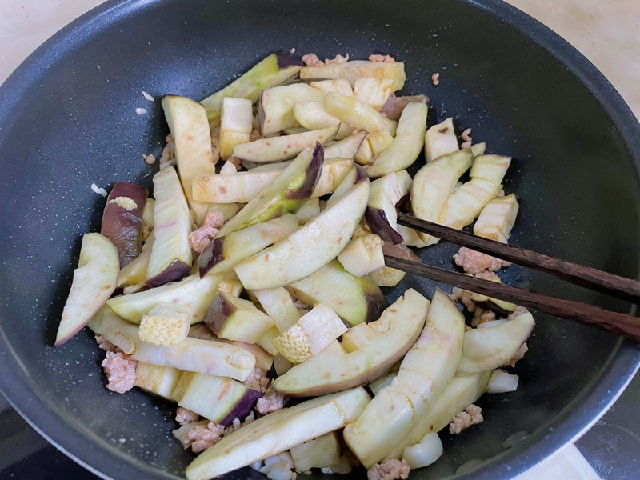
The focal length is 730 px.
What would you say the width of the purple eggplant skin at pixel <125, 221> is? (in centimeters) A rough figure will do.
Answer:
Maybe 2 cm.
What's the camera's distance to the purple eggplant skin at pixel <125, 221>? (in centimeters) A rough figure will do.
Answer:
The purple eggplant skin at pixel <125, 221> sits about 36 cm away.
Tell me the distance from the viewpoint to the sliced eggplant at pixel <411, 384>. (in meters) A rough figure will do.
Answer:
It's 0.30 m away.
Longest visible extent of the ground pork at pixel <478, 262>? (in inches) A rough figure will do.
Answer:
Roughly 1 in.
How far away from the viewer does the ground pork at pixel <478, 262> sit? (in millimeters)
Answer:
I'd say 351 mm.
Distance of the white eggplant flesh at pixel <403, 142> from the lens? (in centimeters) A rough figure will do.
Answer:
It's about 38 cm away.
